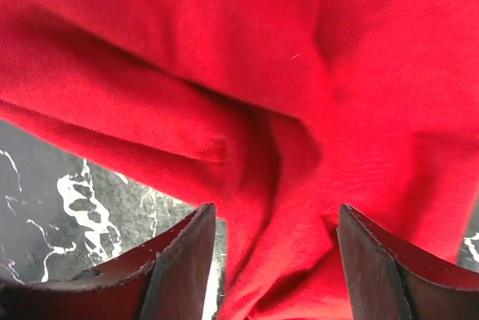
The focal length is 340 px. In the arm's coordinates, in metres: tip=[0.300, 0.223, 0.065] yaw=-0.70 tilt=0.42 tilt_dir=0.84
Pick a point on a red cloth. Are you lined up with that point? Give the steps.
Red cloth: pixel (278, 90)
Spot straight below the gripper: (274, 169)
Error right in the image ≈ 0.002 m
Error up in the image ≈ 0.045 m
Image right, in the arm's axes = (cos(yaw), sin(yaw)) = (cos(-0.70), sin(-0.70)) = (0.765, -0.644)
Image up, in the arm's axes = (-sin(yaw), cos(yaw)) = (0.644, 0.765)
Move = error right × image right + error up × image up = 0.002 × (0.765, -0.644) + 0.045 × (0.644, 0.765) = (0.031, 0.033) m
Target = tip + move = (0.300, 0.223) + (0.031, 0.033) = (0.331, 0.256) m
Length of the move = √(0.031² + 0.033²) = 0.045 m
Lined up (within 0.02 m)? 0.045 ≥ 0.02, so no
